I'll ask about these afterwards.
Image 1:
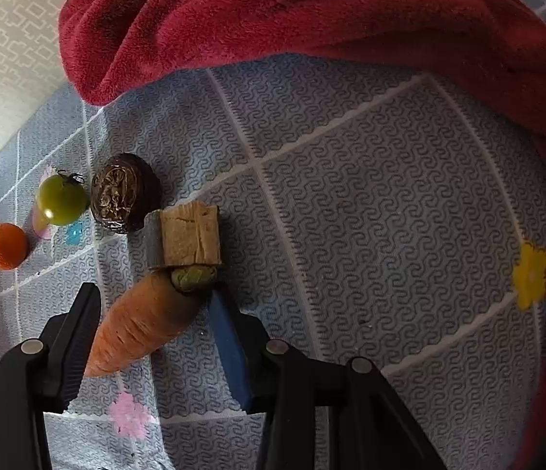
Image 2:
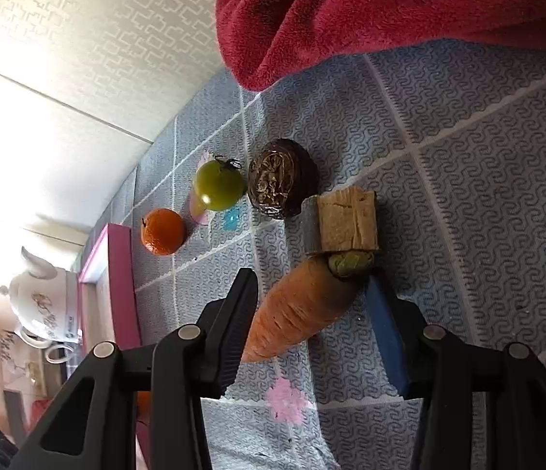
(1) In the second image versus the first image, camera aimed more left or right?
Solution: left
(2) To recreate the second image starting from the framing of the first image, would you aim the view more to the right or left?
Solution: left
